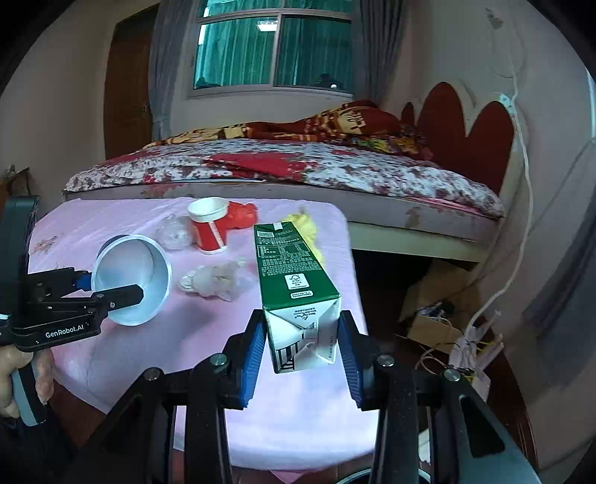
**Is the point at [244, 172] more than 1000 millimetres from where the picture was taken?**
No.

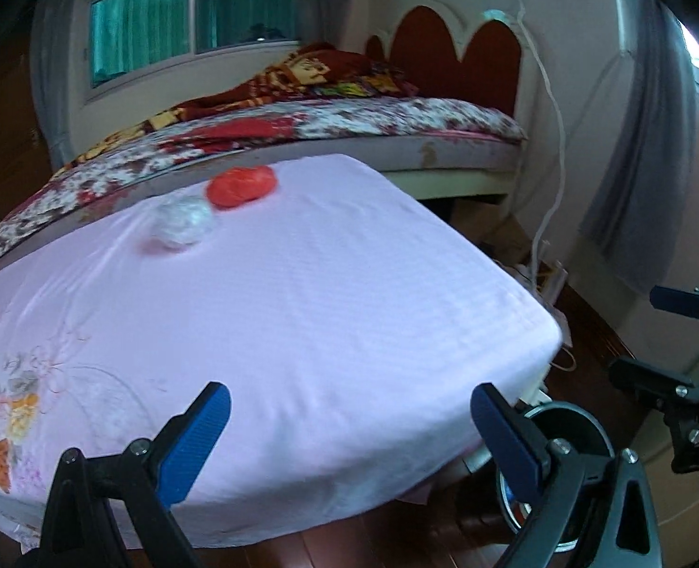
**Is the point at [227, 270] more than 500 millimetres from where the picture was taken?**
No.

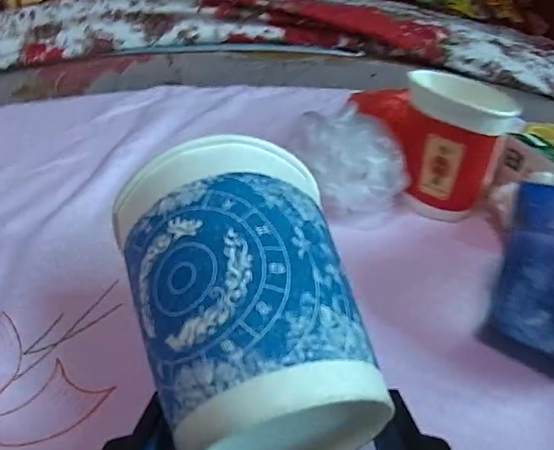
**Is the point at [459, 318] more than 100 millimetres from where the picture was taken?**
Yes.

